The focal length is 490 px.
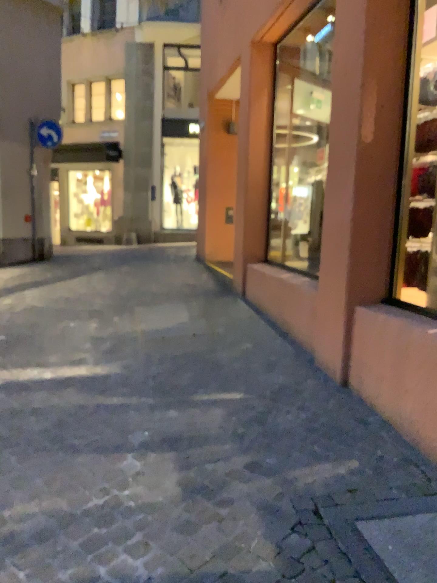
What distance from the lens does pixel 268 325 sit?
4742mm

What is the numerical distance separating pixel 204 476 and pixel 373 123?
7.89 ft

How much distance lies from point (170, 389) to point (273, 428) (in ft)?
2.83

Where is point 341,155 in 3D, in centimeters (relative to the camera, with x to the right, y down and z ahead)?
(86, -91, 342)

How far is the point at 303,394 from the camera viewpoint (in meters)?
3.25

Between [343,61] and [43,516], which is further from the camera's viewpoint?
[343,61]

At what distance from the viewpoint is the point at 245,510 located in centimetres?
206

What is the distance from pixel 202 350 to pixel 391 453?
190 cm

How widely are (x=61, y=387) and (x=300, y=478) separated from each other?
6.19 ft

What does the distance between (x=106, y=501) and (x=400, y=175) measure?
2.63 meters

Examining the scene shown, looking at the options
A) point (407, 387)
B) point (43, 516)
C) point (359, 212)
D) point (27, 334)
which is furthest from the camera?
point (27, 334)

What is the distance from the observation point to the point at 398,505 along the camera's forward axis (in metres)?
2.11

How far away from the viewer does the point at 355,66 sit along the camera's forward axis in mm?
3268

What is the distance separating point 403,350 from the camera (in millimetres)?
2752

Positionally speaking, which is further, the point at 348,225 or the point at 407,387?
the point at 348,225

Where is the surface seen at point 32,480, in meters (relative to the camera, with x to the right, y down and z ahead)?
(-0.88, 0.92, 2.32)

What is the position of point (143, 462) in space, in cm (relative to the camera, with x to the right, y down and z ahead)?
(-37, 88, 244)

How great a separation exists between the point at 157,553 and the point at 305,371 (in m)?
2.08

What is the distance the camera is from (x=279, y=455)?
2.49 m

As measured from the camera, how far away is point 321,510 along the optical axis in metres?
2.06

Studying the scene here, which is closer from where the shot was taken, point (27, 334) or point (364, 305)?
point (364, 305)

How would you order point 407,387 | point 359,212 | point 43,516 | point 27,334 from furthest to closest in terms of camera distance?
point 27,334
point 359,212
point 407,387
point 43,516

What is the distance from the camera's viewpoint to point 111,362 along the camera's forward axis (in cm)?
392
